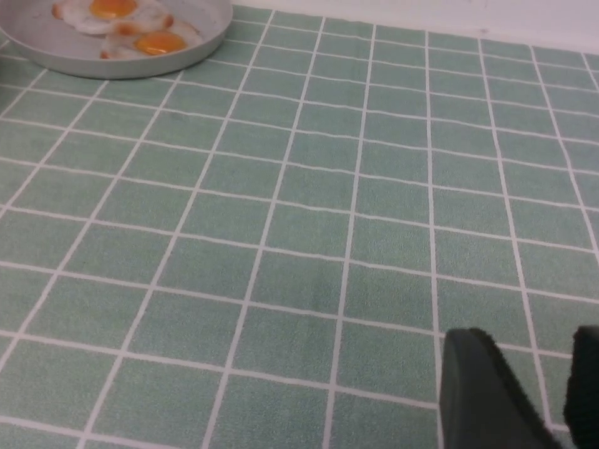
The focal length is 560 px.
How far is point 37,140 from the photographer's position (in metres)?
0.369

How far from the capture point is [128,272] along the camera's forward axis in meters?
0.294

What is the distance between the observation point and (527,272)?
1.041 feet

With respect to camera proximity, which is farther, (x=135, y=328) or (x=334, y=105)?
(x=334, y=105)

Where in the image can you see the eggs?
[111,12]

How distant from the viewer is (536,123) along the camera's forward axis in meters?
0.435

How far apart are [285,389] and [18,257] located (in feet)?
0.513

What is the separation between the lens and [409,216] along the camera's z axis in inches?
13.54

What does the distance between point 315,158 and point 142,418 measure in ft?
0.675

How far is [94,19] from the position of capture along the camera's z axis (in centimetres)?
48.4

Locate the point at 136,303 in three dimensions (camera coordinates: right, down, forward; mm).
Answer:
(-80, 39, 279)

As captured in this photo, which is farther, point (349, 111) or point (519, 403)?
point (349, 111)

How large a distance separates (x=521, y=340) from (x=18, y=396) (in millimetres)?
233

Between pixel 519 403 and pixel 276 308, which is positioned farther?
pixel 276 308

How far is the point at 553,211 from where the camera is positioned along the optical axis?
0.358 meters

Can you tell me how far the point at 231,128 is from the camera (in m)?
0.398

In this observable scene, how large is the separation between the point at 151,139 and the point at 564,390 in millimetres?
285

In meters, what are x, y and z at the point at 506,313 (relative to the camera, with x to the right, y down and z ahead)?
(0.108, 0.047, 0.294)
